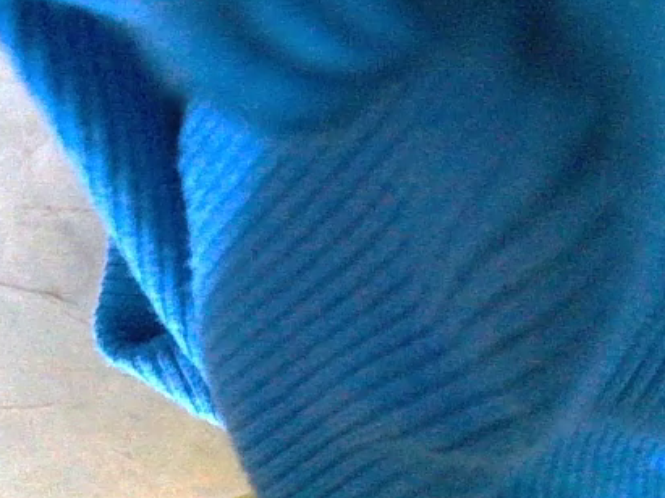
**Question:** How far apart are point (41, 206) and point (303, 104) in real space, point to point? Tell me briefly.
**Answer:** Roughly 1.4 inches.

**Question:** what is distance of point (356, 408) to the camera
Tell me briefly.
**Answer:** Estimated at 2.7 inches.

**Question:** I need to know: is point (41, 206) over 2 inches from the camera? (yes/no)
**Answer:** Yes.

**Question:** Compute the depth of point (237, 265) in camera coordinates. Answer in a sentence.
**Answer:** I'd estimate 2.7 inches.

**Question:** How far off is point (217, 265) from point (237, 265)? Answer in a sentence.
**Answer:** It's about 0.1 inches.

